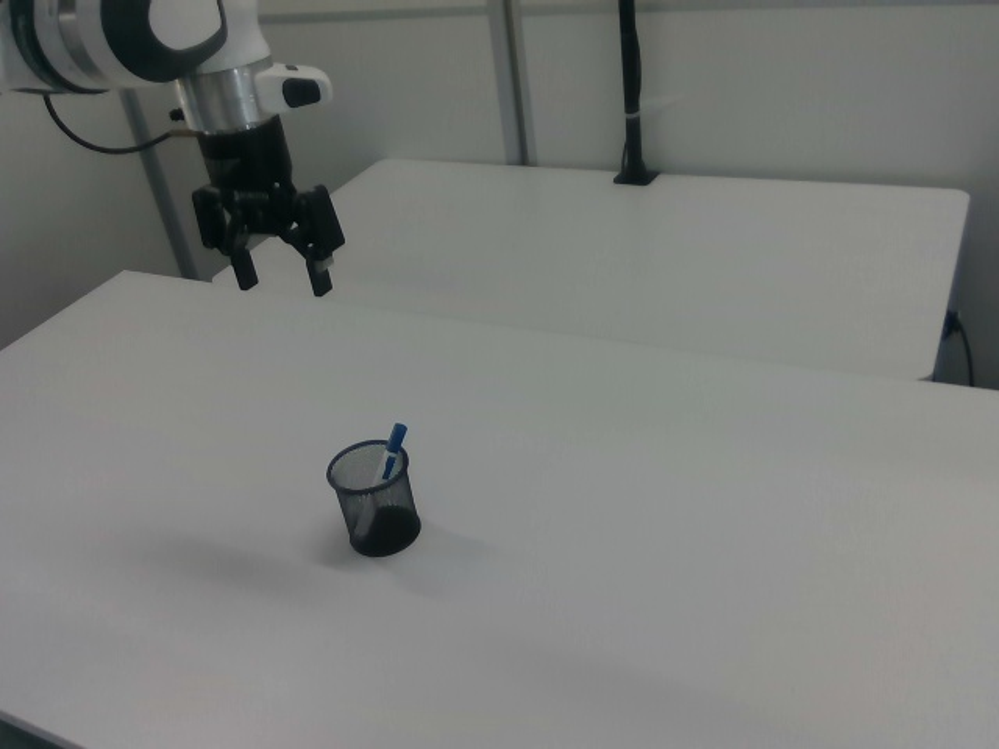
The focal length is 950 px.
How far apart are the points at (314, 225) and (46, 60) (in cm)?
24.6
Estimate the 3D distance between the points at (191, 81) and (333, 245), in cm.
18.2
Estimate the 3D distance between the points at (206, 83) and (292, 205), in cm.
13.2
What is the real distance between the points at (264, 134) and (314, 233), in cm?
9.5
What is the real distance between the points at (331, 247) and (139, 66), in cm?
22.9
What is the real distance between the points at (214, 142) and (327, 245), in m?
0.130
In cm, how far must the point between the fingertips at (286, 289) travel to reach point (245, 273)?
4.7
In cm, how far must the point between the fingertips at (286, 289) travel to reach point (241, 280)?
4.7
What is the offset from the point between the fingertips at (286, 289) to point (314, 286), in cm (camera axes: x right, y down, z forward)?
3.4, 0.0, -3.4
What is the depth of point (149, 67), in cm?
71.0
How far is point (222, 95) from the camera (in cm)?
79.6
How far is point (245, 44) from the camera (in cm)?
79.4
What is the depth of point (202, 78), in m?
0.788
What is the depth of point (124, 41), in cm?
69.0
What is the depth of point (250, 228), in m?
0.894
